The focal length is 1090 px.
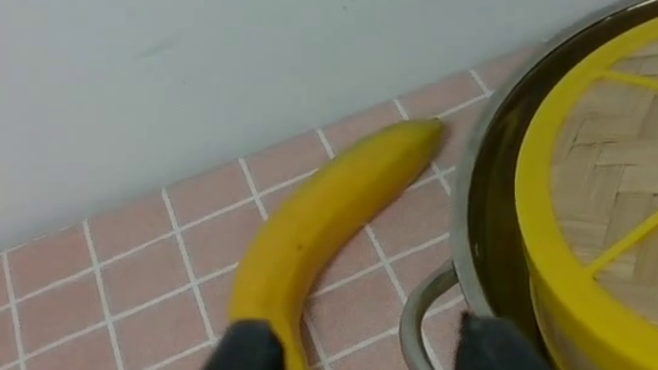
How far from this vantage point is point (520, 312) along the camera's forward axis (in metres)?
0.441

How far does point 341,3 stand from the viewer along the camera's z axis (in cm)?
57.1

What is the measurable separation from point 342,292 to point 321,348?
0.105ft

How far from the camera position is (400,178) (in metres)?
0.560

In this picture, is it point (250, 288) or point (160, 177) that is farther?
point (160, 177)

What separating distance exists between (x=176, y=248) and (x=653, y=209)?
27.0cm

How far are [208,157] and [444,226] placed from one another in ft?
0.484

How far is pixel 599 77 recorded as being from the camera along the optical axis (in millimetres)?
474

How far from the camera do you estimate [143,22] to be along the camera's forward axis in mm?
546

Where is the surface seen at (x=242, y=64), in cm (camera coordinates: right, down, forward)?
(-4.6, -6.4, 58.1)

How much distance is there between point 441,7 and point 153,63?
0.158 m

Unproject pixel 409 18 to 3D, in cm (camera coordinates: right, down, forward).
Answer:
(4.4, -9.1, 59.1)

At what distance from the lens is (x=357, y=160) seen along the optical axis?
55.5 cm

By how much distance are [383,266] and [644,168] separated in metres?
0.162

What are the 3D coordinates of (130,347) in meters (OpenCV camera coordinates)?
(-0.099, 0.081, 0.554)

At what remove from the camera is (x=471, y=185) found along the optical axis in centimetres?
48.2

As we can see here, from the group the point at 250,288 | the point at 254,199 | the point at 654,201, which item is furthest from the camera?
the point at 254,199

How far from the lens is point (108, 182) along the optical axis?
24.12 inches

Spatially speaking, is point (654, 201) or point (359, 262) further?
point (359, 262)

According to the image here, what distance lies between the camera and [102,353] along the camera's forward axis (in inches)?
21.88

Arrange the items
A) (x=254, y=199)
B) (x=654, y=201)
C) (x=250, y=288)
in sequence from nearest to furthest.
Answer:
(x=654, y=201) < (x=250, y=288) < (x=254, y=199)

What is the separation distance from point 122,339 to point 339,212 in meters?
0.127

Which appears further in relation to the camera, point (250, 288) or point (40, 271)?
point (40, 271)
